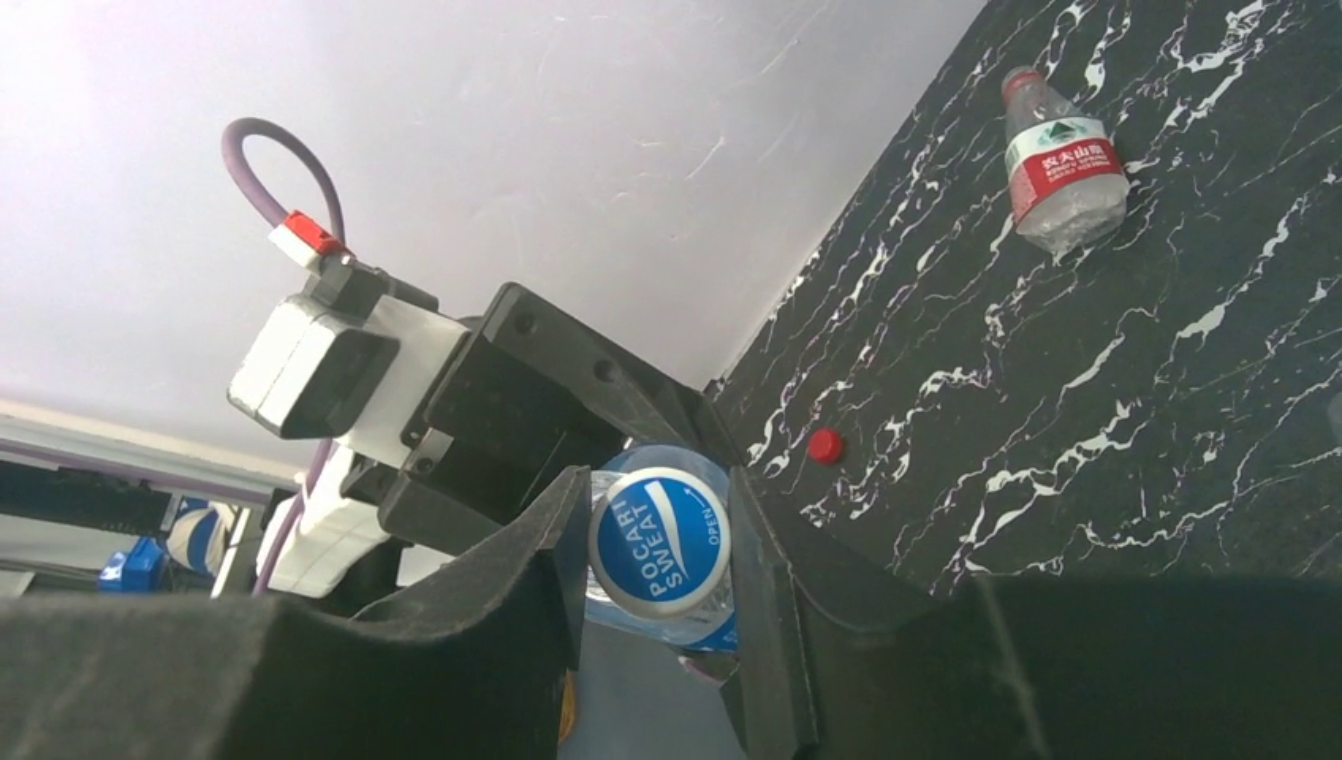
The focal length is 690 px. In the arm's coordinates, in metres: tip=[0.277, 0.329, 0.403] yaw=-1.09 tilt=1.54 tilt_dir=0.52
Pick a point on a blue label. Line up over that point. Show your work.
Blue label: at (659, 531)
Where the gripper would land: (663, 474)
Gap right in the picture ≈ 0.006 m
Gap up in the picture ≈ -0.018 m
Picture right, in the arm's axes = (cos(yaw), sin(yaw)) = (cos(-1.09), sin(-1.09)) = (0.462, -0.887)
Picture up, in the arm's axes = (-sin(yaw), cos(yaw)) = (0.887, 0.462)
Move = gap right * picture right + gap up * picture up = 0.006 * (0.462, -0.887) + (-0.018) * (0.887, 0.462) = (-0.013, -0.014) m
Goal = tip + move = (0.277, 0.329) + (-0.013, -0.014) = (0.264, 0.315) m
Length of the move = sqrt((-0.013)^2 + (-0.014)^2) = 0.019 m
Lined up before moving (within 0.02 m)? 0.019 < 0.02, so yes
